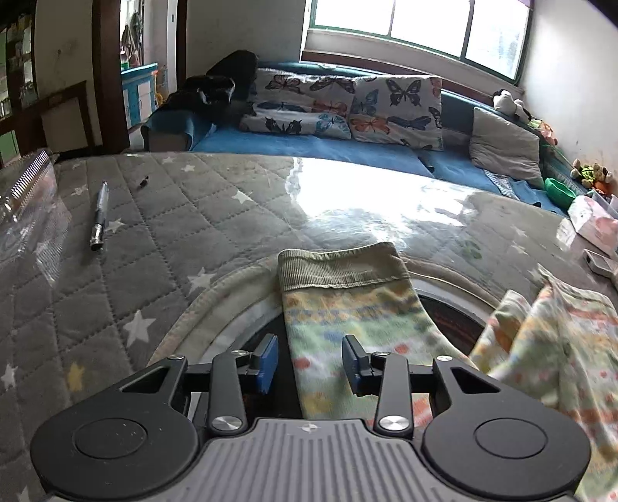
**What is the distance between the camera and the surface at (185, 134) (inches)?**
39.1 inches

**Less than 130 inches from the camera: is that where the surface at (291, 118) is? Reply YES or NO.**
YES

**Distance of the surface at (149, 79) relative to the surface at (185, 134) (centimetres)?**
244.3 centimetres

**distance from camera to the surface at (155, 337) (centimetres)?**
16.3 centimetres

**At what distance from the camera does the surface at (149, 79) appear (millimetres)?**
2303 millimetres

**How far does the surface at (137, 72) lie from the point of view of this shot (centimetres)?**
200.5 centimetres

